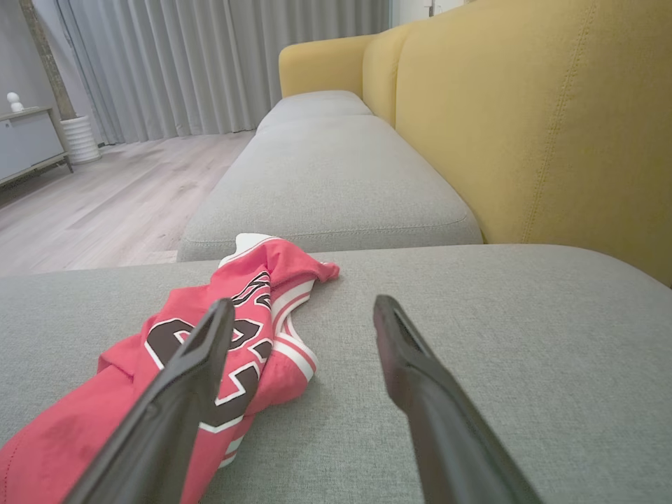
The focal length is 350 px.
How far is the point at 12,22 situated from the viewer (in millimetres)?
2393

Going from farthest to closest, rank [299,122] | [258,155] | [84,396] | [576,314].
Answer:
1. [299,122]
2. [258,155]
3. [576,314]
4. [84,396]

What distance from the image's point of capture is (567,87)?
48.8 cm

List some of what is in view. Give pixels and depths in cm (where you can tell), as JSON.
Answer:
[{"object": "yellow backrest", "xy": [549, 118], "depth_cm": 51.3}, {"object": "jersey", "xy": [145, 372]}]

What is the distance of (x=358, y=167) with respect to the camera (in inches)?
30.76

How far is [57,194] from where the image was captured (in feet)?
6.858

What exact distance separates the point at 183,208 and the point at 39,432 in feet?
5.514

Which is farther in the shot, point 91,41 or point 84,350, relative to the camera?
point 91,41

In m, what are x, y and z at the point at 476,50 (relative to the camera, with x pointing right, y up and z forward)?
(0.267, 0.387, 0.715)

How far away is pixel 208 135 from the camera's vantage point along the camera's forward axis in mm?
3412

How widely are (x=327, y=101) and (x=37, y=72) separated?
8.321 feet

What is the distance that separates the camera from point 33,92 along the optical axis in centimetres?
255.5

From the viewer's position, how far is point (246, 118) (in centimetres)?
348.4

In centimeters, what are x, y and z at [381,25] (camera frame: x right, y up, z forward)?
(39.9, 201.2, 325.4)

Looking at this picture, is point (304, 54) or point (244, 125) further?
point (244, 125)

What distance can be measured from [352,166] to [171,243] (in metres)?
0.911

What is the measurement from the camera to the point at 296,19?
10.389 feet

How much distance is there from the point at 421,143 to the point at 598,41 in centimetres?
65.2
